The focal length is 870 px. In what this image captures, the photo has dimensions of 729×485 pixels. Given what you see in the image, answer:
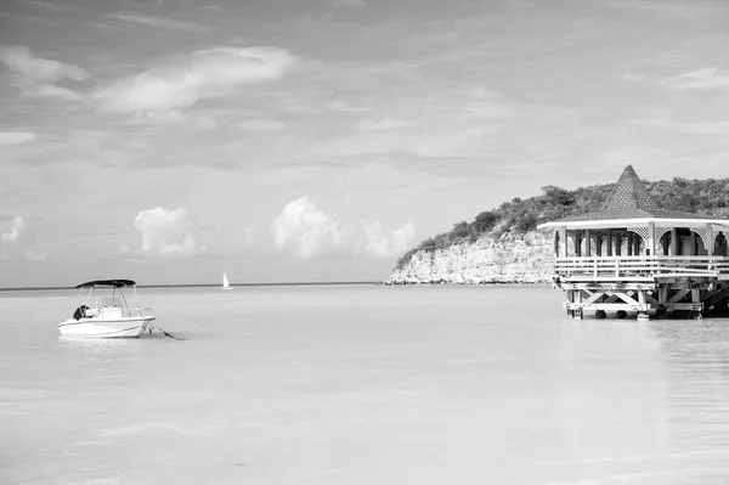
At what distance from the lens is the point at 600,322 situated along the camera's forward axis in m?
38.0

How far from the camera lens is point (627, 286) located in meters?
36.7

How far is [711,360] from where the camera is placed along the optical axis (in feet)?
75.6

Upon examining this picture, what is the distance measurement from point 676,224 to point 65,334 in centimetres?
2538

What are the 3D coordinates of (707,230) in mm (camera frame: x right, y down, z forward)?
(14697, -520, 37312)

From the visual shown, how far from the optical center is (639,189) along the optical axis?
1581 inches

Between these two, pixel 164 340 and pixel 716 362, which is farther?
pixel 164 340

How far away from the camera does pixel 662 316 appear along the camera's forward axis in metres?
39.2

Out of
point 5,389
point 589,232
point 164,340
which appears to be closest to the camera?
point 5,389

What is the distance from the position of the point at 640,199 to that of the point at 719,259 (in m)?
4.37

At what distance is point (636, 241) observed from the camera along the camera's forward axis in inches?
1768

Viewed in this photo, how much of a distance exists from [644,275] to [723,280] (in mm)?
3818

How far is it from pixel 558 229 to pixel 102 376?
22.5m

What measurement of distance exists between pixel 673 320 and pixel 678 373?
61.8 feet

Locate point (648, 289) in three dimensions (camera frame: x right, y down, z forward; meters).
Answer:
(11.88, 1.98, 36.50)

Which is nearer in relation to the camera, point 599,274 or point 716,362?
point 716,362

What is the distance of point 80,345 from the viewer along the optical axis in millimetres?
32031

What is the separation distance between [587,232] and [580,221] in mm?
1415

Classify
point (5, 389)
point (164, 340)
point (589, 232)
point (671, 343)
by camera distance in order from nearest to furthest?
point (5, 389) < point (671, 343) < point (164, 340) < point (589, 232)

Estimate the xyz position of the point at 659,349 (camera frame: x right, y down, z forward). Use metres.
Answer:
(8.92, 3.24, 26.39)

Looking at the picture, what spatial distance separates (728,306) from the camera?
4644 centimetres

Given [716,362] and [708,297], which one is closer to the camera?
[716,362]

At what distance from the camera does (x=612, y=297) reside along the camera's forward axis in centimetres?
4234
